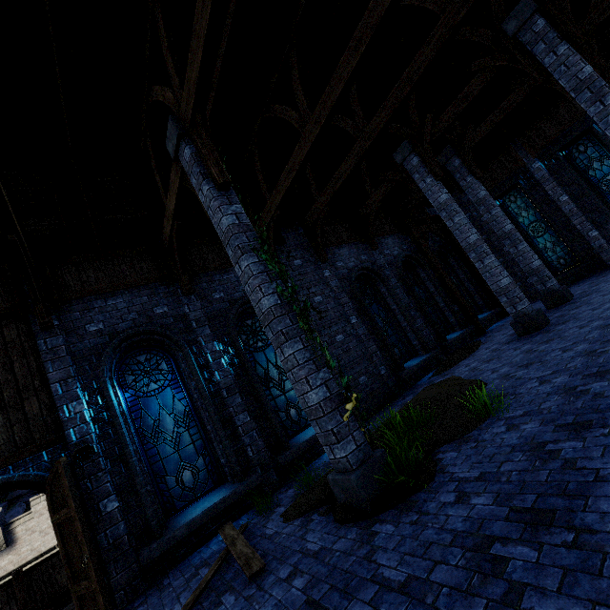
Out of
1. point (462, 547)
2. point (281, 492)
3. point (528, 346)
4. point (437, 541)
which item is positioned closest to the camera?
point (462, 547)

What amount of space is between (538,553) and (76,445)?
278 inches

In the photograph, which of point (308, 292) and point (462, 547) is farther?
point (308, 292)

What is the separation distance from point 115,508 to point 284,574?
390cm

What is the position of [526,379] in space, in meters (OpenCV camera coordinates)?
(4.04, 1.36, 5.55)

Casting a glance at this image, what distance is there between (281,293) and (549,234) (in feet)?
52.2

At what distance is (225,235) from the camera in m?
5.18

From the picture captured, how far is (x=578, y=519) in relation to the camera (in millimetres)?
2275

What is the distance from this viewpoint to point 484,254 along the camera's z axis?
9.38m

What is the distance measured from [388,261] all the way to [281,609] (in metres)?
11.9

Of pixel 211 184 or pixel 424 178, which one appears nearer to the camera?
pixel 211 184

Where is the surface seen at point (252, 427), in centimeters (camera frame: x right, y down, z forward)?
(-129, 298, 742)

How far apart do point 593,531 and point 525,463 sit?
1165 millimetres

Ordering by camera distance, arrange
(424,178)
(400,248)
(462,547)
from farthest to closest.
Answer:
(400,248), (424,178), (462,547)

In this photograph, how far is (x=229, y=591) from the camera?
3885 mm

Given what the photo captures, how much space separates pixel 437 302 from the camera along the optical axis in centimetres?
1388

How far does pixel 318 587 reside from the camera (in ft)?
10.0

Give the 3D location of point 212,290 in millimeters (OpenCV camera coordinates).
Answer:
(-2640, -420, 8664)

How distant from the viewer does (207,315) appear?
827 centimetres

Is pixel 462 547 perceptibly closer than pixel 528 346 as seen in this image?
Yes

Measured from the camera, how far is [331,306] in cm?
1048

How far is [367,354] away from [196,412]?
5.61m

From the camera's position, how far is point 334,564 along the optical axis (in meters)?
3.29
